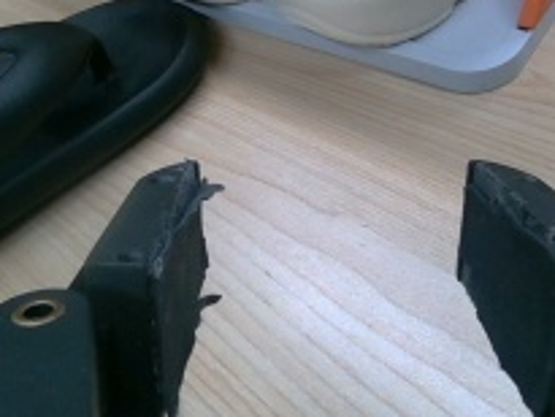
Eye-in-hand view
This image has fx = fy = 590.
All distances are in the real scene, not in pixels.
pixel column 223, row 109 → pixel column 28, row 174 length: 93 mm
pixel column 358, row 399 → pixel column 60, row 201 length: 167 mm
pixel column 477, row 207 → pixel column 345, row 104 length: 169 mm
